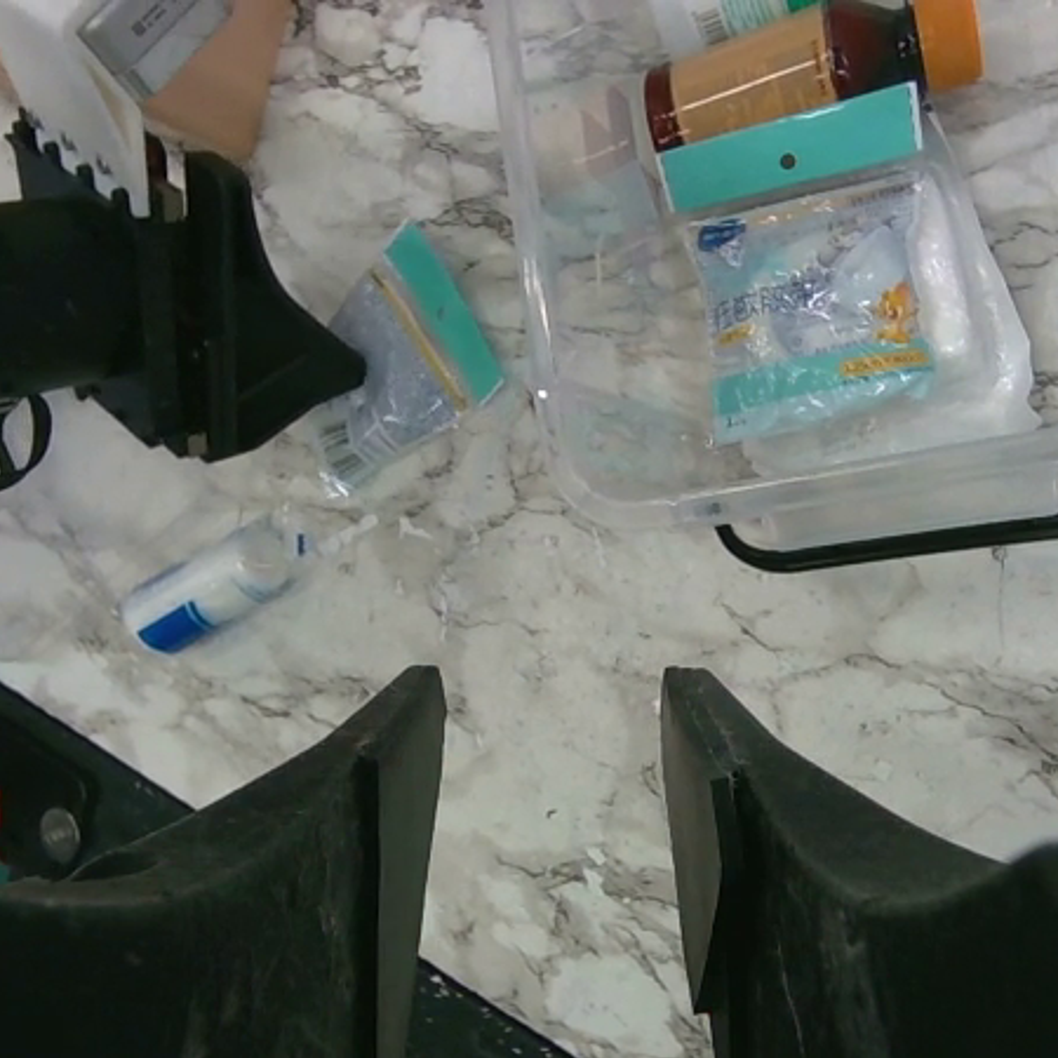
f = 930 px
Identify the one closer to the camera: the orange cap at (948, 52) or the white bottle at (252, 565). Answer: The orange cap
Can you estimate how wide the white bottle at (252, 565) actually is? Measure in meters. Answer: 0.033 meters
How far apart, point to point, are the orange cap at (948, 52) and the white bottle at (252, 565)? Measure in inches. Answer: 12.5 inches
